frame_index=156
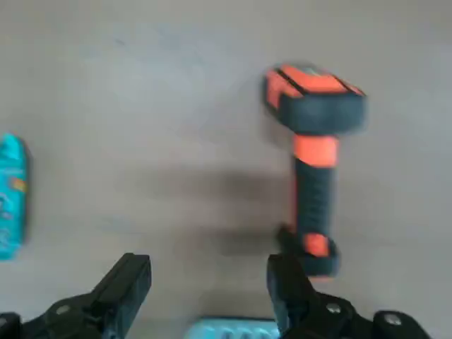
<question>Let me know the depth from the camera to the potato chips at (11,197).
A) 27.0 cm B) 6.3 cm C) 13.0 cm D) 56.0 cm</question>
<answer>A</answer>
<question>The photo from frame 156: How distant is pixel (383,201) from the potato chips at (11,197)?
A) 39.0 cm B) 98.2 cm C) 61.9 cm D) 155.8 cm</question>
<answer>A</answer>
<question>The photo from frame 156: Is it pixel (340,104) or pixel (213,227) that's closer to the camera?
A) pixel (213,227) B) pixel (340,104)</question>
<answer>B</answer>
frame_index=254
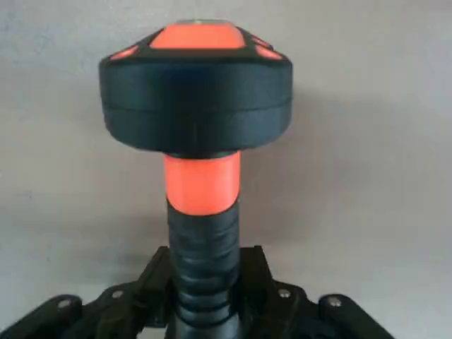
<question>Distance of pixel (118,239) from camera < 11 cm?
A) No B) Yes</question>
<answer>A</answer>
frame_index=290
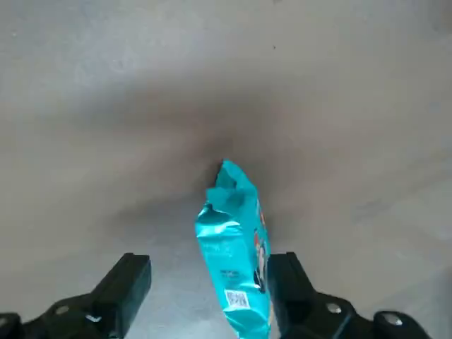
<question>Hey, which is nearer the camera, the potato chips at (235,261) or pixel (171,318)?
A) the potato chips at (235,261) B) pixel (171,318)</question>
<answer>A</answer>
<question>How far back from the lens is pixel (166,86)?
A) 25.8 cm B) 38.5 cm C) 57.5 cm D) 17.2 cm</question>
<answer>D</answer>
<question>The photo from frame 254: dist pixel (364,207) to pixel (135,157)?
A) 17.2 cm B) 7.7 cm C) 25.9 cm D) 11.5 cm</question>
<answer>A</answer>
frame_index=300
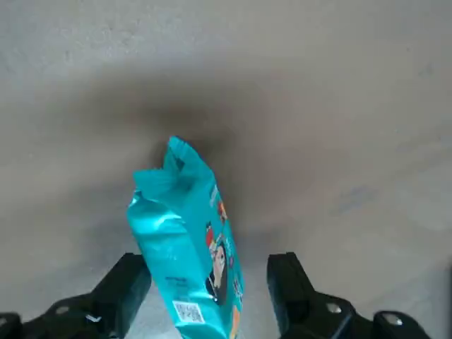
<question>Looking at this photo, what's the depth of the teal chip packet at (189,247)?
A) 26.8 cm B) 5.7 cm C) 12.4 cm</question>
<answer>C</answer>
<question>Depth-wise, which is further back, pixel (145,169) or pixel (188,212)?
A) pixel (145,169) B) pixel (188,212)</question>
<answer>A</answer>
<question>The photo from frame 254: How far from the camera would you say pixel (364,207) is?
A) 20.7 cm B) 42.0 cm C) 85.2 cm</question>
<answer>A</answer>
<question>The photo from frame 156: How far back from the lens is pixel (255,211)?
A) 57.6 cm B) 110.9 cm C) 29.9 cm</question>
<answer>C</answer>
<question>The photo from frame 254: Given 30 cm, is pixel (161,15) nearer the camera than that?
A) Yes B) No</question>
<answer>A</answer>
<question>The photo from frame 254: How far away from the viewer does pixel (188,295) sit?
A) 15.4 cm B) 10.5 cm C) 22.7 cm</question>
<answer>B</answer>
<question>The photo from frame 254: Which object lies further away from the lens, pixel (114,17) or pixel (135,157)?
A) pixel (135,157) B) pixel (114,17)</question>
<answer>A</answer>
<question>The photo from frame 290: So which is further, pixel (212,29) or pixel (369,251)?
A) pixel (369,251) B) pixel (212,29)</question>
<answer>A</answer>
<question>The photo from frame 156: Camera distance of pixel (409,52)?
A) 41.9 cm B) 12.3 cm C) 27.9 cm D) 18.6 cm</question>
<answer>C</answer>
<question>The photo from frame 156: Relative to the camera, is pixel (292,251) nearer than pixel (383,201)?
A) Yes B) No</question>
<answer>A</answer>
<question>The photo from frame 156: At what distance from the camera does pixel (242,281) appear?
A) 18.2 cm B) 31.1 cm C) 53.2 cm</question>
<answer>B</answer>
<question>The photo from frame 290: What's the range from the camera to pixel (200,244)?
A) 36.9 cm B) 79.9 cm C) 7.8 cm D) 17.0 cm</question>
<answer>D</answer>
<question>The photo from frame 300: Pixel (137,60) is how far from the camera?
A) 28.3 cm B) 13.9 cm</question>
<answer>B</answer>
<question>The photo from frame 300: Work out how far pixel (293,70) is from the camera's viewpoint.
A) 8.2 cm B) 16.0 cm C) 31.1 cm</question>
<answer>B</answer>
